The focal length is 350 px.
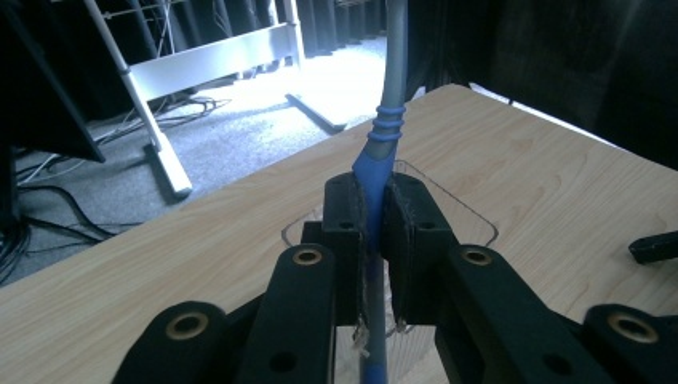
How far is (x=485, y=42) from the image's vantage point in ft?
4.768

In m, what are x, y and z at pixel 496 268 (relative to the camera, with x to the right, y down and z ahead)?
(0.031, 0.015, 0.068)

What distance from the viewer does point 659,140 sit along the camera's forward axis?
3.416ft

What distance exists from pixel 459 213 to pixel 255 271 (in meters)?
0.204

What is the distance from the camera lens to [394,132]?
0.094 m

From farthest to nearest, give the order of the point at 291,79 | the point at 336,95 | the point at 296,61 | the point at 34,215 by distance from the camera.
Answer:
the point at 291,79, the point at 336,95, the point at 296,61, the point at 34,215

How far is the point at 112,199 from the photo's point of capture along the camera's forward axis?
1426mm

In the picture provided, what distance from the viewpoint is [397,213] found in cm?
8.8

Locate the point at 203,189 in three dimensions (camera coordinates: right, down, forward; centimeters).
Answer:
(-54.6, -1.1, 140.2)

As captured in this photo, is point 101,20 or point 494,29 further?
point 494,29

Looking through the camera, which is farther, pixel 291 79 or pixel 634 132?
pixel 291 79

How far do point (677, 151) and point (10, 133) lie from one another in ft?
8.307

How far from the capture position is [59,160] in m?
1.659

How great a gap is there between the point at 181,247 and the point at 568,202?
42.2 centimetres

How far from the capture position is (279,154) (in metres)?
1.545

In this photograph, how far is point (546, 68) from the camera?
1.264 meters

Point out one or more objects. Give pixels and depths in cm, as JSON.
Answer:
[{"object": "toothbrush", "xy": [382, 144], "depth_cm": 9.5}]

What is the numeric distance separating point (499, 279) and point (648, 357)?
0.022 metres
